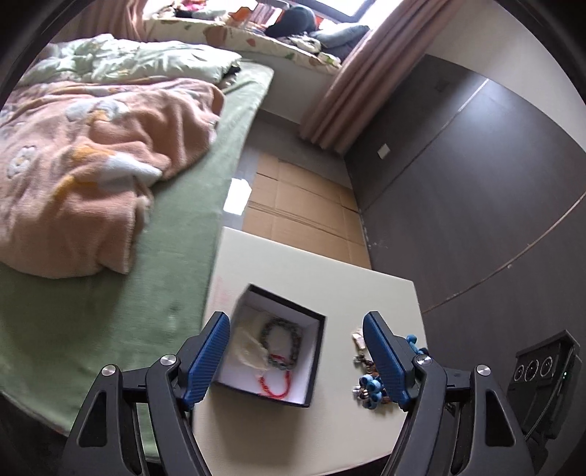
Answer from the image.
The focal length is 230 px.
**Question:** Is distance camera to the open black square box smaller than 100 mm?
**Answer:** no

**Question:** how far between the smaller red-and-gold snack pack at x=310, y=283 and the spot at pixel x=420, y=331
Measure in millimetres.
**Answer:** not found

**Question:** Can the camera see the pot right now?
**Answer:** no

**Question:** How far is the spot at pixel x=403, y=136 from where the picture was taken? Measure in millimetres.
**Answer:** 1111

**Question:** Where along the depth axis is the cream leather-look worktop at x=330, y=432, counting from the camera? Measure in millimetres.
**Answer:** 236

